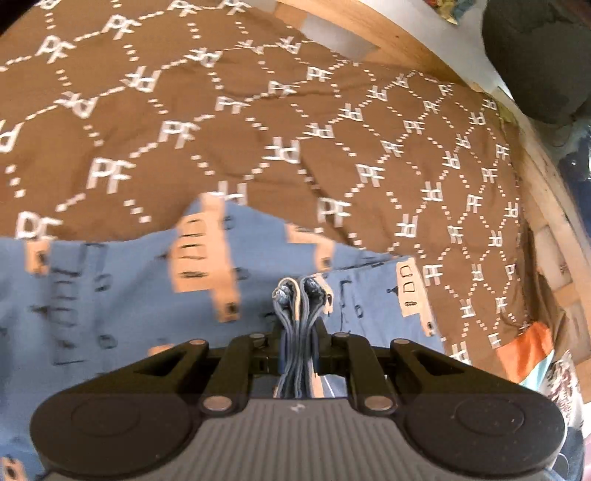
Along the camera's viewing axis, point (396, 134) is 32.9 centimeters out.
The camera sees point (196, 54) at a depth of 20.9 centimeters.
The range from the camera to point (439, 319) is 28.7 centimeters.
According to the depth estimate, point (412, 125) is 33.9 centimeters from the camera.
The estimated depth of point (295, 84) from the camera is 28.5 centimeters.
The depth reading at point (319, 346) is 10.1 centimeters.
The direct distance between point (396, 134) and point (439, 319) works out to 24.6 centimeters.
